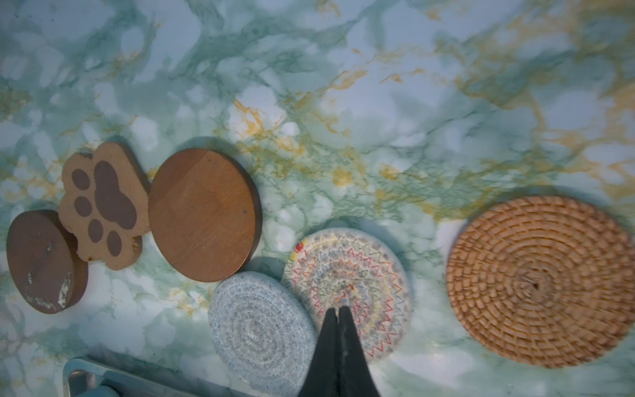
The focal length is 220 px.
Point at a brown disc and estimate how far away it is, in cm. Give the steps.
Pixel: (541, 287)
Endpoints: (540, 197), (540, 365)
Apparent span = 365 - 197 = 168 px
Actual span ~ 10.6 cm
Distance from the camera = focal length * actual span / apparent span = 220 * 10.6 / 168 = 13.9 cm
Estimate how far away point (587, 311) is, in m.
0.14
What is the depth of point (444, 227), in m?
0.16
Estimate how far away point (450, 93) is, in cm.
15.1
